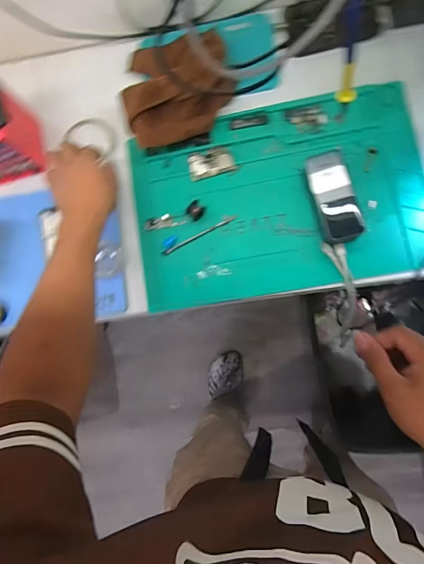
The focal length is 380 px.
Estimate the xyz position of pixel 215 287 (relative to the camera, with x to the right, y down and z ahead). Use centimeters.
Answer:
(0.6, 0.8, 59.0)

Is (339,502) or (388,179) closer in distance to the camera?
(339,502)

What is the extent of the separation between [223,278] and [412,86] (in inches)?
16.99

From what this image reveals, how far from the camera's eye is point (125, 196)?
620 millimetres

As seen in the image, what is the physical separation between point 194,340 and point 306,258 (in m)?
0.868

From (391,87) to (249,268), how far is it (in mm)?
355

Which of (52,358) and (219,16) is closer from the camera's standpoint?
(52,358)

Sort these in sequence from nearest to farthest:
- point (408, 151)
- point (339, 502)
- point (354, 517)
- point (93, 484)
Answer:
1. point (354, 517)
2. point (339, 502)
3. point (408, 151)
4. point (93, 484)

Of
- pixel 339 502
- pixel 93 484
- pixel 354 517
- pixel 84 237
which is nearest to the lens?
pixel 354 517

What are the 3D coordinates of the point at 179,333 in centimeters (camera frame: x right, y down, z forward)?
(-11.8, 18.7, 137.5)

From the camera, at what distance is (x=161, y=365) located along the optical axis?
4.551 feet

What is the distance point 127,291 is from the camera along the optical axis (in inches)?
23.97

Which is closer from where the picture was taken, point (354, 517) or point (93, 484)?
point (354, 517)

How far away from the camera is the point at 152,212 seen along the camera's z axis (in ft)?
2.012

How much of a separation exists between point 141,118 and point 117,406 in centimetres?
107.8

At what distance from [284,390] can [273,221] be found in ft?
2.965

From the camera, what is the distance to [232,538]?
0.887ft

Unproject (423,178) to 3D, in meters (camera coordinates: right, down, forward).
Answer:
(0.314, -0.154, 0.563)

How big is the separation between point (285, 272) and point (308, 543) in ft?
1.231

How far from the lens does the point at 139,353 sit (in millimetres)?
1370

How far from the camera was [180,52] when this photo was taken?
623mm

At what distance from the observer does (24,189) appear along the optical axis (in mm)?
676

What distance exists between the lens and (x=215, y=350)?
1.379 m
